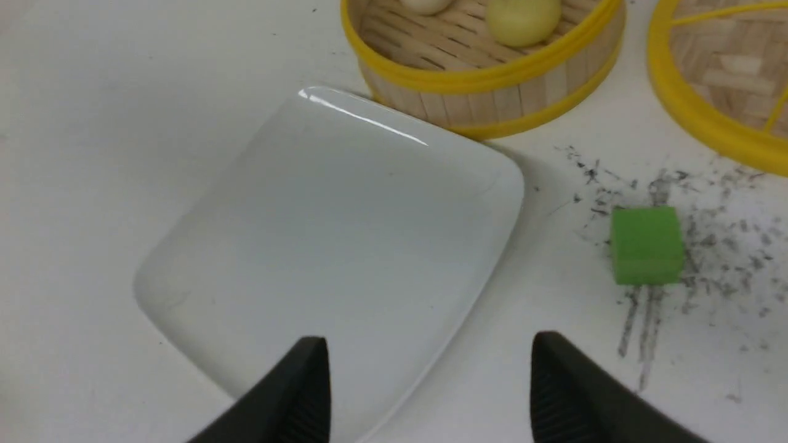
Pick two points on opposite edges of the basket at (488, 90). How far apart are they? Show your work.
True size ≈ 19.3 cm
Edges: (360, 69), (610, 69)
Apparent size = 610 - 360 = 250 px
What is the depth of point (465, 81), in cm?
38.7
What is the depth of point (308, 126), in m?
0.480
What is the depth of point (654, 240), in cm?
32.1
